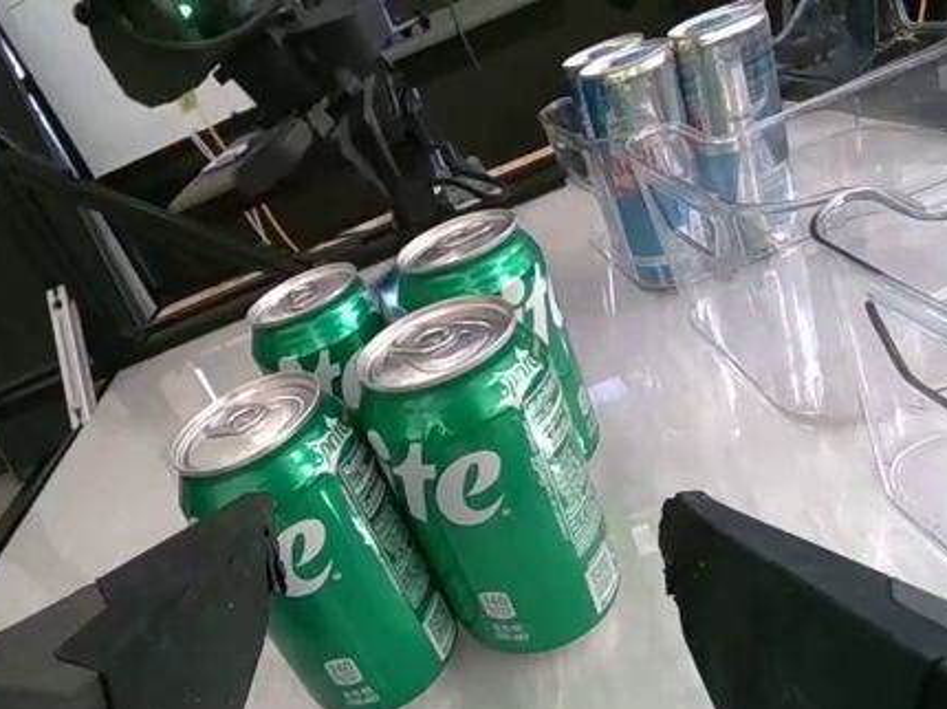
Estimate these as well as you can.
[request] How far from the tips of my gripper is the green soda can at (474, 256), in cm? Answer in JSON.
[reply] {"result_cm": 19.3}
[request] what's the forward distance to the lid at (245, 426) from the fingertips along the tool axis
(in cm) Answer in JSON.
[reply] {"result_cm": 11.4}
[request] Is the lid at (245, 426) positioned to the left or right of the gripper in this frame? Answer in JSON.
[reply] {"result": "left"}
